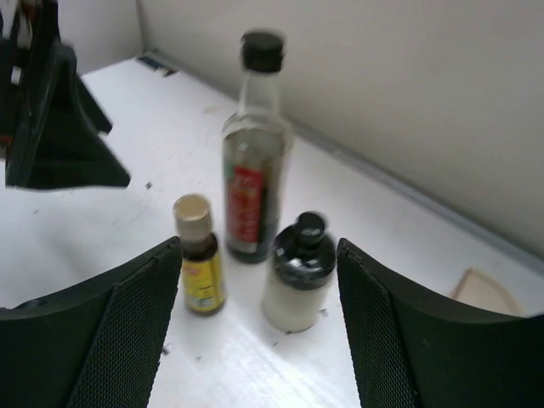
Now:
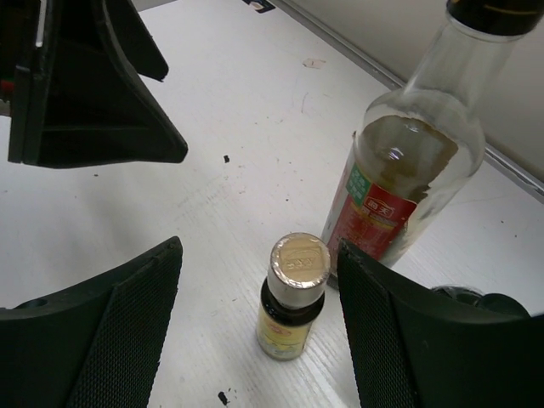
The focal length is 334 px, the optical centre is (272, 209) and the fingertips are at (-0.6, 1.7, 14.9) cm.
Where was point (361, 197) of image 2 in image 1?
[234, 178]
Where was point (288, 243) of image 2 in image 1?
[183, 200]
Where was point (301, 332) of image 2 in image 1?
[207, 270]
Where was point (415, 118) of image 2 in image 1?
[250, 123]
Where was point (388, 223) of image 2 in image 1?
[253, 190]
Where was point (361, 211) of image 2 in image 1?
[236, 187]
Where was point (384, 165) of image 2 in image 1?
[241, 154]
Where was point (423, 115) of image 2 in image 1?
[253, 120]
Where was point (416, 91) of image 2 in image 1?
[245, 109]
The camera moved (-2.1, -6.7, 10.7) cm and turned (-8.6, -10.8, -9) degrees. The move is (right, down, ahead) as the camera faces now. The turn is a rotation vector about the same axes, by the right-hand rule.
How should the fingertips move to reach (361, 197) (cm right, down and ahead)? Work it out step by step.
Match in image 1: (234, 178)
Lens distortion: small
Without the rotation = (234, 178) rotated by (8.6, 10.8, 9) degrees = (306, 126)
Parallax in y = 126 - 197 = -71 px
Pixels from centre = 126 - 209 = -83 px
Depth = (focal length * move down - pixels from centre * move ahead) / parallax = (334 * (-6.7) - (-83) * 10.7) / (-71) = (-2237.8 - (-888.1)) / (-71) = -1349.7 / (-71) = 19.0 cm
Right of the camera = (x - centre x) * depth / focal length = (361 - 272) * 19.0 / 334 = 5.1 cm
Down from the camera = (y - centre y) * depth / focal length = (197 - 209) * 19.0 / 334 = -0.7 cm
From the fingertips = (right, down, depth) - fingertips = (5.1, -0.7, 19.0) - (-0.6, 1.7, 14.9) = (5.7, -2.4, 4.1) cm
Between the fingers? no
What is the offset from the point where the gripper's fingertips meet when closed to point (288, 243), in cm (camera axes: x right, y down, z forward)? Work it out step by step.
Match in image 1: (183, 200)
Lens distortion: small
Without the rotation = (183, 200) rotated by (8.6, 10.8, 9) degrees = (253, 142)
Parallax in y = 142 - 243 = -101 px
Pixels from centre = 142 - 209 = -67 px
Depth = (focal length * move down - pixels from centre * move ahead) / parallax = (334 * (-6.7) - (-67) * 10.7) / (-101) = (-2237.8 - (-716.9)) / (-101) = -1520.9 / (-101) = 15.1 cm
Right of the camera = (x - centre x) * depth / focal length = (288 - 272) * 15.1 / 334 = 0.7 cm
Down from the camera = (y - centre y) * depth / focal length = (243 - 209) * 15.1 / 334 = 1.5 cm
From the fingertips = (right, down, depth) - fingertips = (0.7, 1.5, 15.1) - (-0.6, 1.7, 14.9) = (1.3, -0.2, 0.2) cm
Between the fingers? yes
